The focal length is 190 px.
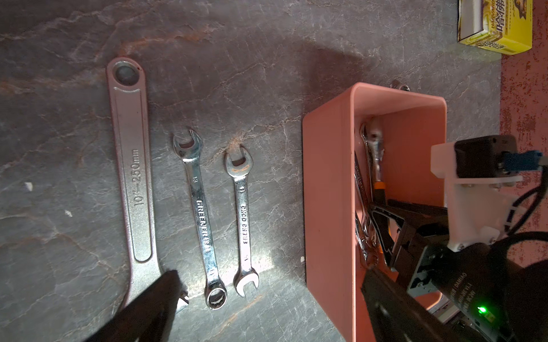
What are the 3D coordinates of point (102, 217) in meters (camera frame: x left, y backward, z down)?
(0.140, -0.158, 0.037)

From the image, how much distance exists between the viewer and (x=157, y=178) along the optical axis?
17.4cm

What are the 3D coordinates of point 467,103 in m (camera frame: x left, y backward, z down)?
(-0.439, -0.429, -0.139)

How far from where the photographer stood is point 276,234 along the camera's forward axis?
0.230m

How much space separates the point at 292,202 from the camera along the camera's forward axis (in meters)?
0.238

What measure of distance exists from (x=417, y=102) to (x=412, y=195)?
0.116 metres

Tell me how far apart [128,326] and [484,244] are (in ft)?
0.844

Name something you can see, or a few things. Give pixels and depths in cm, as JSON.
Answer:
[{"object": "large adjustable wrench", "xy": [130, 166], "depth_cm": 15.9}]

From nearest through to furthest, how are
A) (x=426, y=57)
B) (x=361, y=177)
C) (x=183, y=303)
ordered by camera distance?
(x=183, y=303)
(x=361, y=177)
(x=426, y=57)

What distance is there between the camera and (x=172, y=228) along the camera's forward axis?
181 mm

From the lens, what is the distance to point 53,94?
0.467 ft

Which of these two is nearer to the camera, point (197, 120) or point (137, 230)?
point (137, 230)

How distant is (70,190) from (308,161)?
0.215 metres

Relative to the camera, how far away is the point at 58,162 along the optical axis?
5.71 inches

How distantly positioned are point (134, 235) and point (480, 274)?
285 mm

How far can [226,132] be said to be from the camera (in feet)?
0.653

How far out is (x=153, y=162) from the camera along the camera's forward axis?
0.172m

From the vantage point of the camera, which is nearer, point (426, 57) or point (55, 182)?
point (55, 182)
